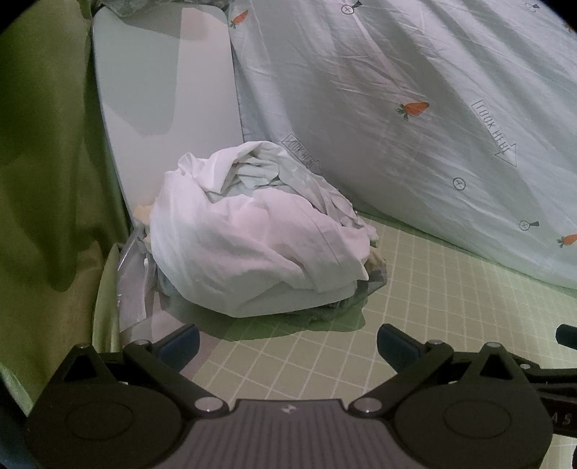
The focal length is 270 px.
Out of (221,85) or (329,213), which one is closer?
(329,213)

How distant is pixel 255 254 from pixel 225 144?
40.7 cm

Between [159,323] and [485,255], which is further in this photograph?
[485,255]

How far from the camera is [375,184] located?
541 mm

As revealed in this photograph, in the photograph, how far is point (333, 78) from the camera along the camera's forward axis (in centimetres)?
43.0

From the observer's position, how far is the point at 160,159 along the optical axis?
46.1 cm

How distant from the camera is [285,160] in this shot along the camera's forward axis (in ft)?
1.189

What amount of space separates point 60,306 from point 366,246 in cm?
46.1

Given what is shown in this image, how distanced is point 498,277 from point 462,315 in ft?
0.623

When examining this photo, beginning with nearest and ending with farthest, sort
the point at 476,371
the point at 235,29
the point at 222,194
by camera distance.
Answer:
the point at 476,371 < the point at 222,194 < the point at 235,29

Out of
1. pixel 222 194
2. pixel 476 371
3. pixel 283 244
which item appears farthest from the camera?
pixel 222 194

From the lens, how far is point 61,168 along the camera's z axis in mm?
284

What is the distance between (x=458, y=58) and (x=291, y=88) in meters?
0.343

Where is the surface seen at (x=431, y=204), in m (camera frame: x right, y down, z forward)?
(0.302, -0.112, 0.493)

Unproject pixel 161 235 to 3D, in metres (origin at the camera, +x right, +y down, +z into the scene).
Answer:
(-0.156, -0.029, 0.314)

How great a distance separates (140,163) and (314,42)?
0.405 m

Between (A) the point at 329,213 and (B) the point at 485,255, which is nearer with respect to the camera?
(A) the point at 329,213

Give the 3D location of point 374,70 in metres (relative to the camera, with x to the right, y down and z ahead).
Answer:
(0.159, -0.338, 0.379)

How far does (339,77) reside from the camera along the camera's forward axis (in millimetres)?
422

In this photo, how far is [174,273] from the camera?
31.5cm

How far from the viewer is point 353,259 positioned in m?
0.295

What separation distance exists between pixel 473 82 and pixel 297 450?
0.526 metres

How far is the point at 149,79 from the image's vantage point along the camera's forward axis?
37.1 centimetres
